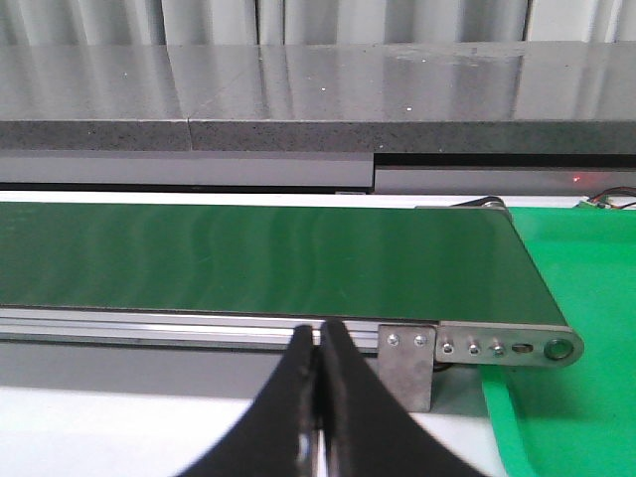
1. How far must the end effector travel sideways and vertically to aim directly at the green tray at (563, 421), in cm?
right by 14.5cm, down by 13.9cm
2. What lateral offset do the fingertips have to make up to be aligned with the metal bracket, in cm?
right by 4.9cm
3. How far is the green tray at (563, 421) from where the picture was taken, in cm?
29.1cm
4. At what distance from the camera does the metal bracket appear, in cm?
28.1cm
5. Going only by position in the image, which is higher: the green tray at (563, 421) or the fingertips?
the fingertips
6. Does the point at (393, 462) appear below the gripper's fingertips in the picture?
yes
